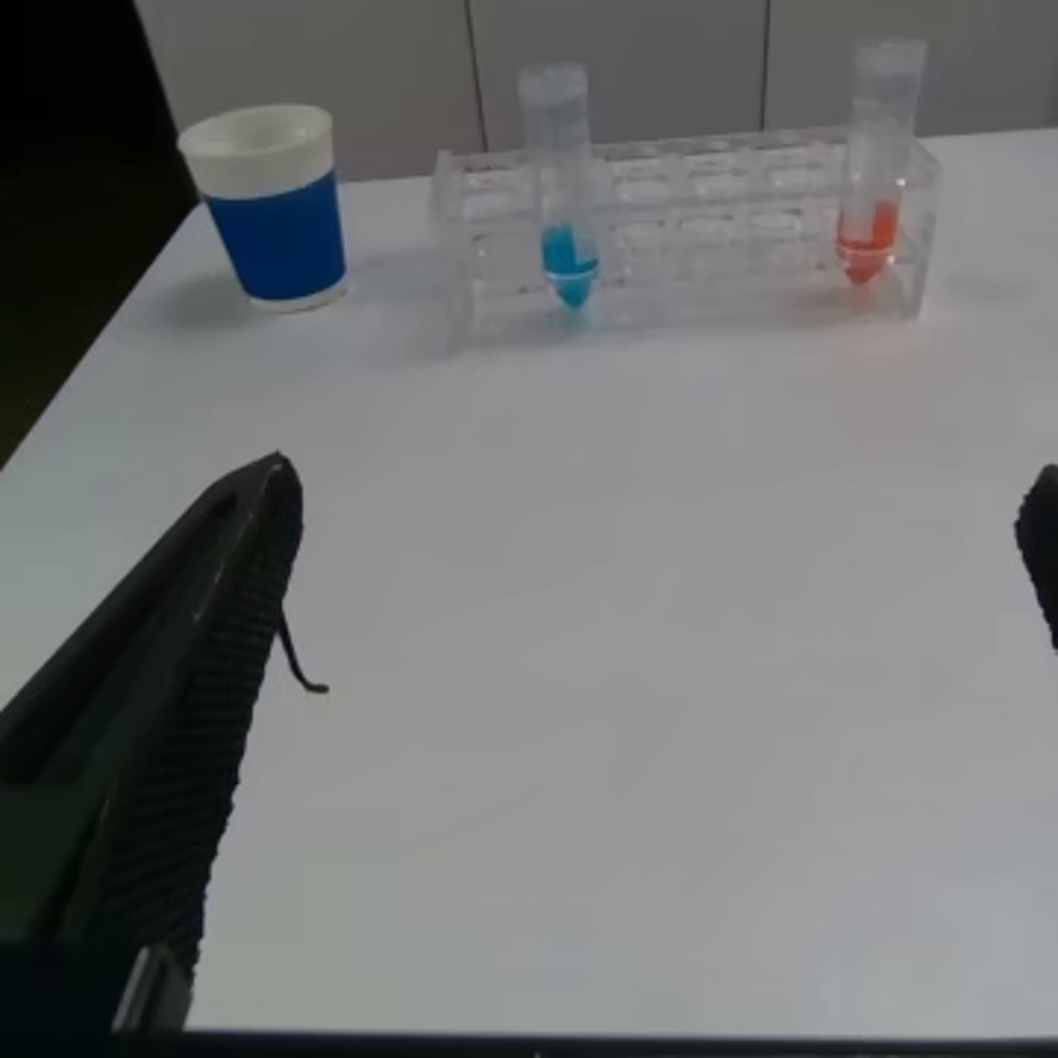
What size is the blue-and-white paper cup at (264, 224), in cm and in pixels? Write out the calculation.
Real size ≈ 10.7 cm
Edges: (253, 110), (273, 309)
Apparent size = √((273 − 253)² + (309 − 110)²) = 200 px
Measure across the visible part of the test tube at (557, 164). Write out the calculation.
Real size ≈ 11.0 cm
Edges: (551, 65), (567, 305)
Apparent size = √((567 − 551)² + (305 − 65)²) = 241 px
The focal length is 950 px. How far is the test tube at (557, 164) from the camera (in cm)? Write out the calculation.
Distance = focal length × real size ÷ apparent size = 950 × 11.0 ÷ 241 = 43.4 cm
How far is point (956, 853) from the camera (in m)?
0.259
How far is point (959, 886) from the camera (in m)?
0.253
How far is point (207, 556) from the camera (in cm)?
9.5
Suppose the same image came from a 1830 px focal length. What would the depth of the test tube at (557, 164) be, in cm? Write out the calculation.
Distance = focal length × real size ÷ apparent size = 1830 × 11.0 ÷ 241 = 83.5 cm
